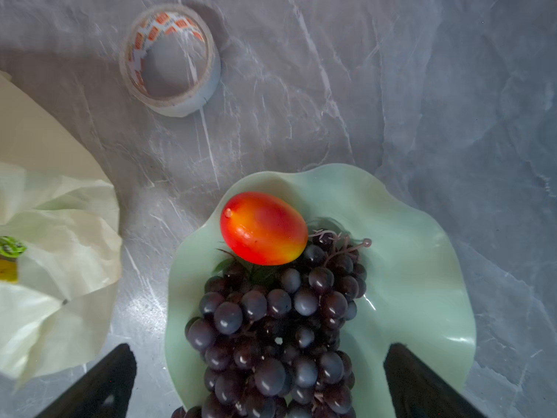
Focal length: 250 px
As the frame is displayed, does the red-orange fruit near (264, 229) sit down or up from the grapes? up
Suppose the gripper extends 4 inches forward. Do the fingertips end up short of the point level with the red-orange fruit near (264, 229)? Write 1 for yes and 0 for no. 0
